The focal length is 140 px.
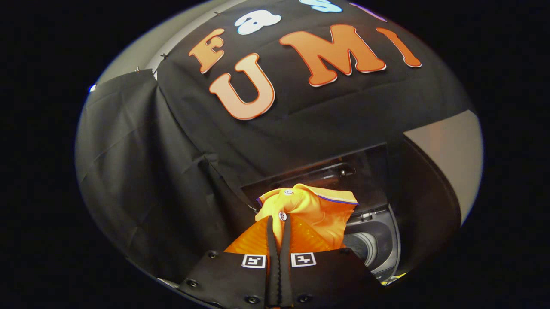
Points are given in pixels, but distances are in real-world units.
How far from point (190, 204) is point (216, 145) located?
0.431m

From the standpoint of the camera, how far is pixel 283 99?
57.1cm

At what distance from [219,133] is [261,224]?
0.779 metres

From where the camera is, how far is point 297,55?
419 mm

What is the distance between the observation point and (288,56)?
0.430 metres

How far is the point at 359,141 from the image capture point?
0.589 metres

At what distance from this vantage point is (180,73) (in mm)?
564

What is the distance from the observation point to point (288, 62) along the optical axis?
17.73 inches

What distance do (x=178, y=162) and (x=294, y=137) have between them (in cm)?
65.1

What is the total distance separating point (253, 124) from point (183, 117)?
0.475m

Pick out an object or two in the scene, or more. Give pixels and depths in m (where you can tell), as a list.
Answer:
- pale wall [451, 146]
- orange shirt [320, 214]
- washing machine [378, 244]: 0.250 m

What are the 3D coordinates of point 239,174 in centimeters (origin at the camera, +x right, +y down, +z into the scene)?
(-25.8, 11.0, 88.4)

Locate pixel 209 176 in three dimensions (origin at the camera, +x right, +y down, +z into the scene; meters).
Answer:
(-0.415, 0.112, 0.760)

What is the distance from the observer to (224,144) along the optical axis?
0.799 meters

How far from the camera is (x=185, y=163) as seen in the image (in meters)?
0.671

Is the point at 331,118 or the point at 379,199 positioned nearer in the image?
the point at 379,199

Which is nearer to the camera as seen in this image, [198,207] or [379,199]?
[379,199]
